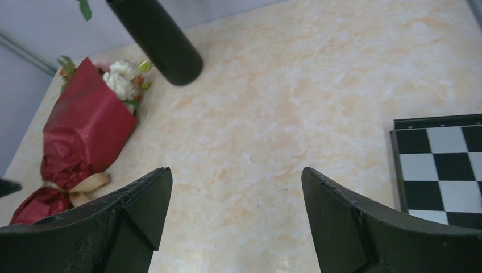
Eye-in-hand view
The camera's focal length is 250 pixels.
**How far must the end effector move forward until its tips are level with the checkerboard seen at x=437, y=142?**
11.5 cm.

**Is the checkerboard located on the left relative to the gripper in this image?**
Nope.

